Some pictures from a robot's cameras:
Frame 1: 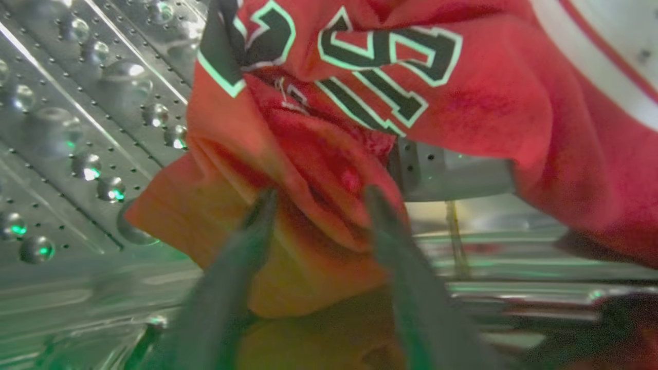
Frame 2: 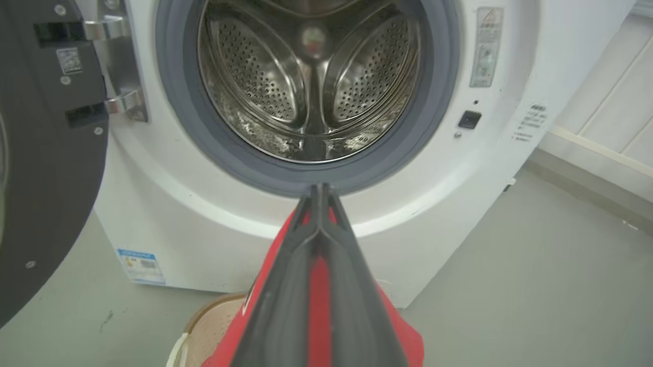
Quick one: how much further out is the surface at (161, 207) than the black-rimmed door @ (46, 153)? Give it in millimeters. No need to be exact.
156 mm
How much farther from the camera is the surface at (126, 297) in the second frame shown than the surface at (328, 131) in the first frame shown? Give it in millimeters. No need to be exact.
381 mm
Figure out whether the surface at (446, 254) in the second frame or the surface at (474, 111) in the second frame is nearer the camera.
The surface at (474, 111) in the second frame
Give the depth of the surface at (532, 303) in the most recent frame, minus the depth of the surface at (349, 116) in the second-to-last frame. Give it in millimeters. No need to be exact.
541 mm
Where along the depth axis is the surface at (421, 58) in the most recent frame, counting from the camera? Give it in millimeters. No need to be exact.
298 mm
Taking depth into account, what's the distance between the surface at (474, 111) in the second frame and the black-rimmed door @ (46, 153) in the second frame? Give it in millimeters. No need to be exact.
456 mm
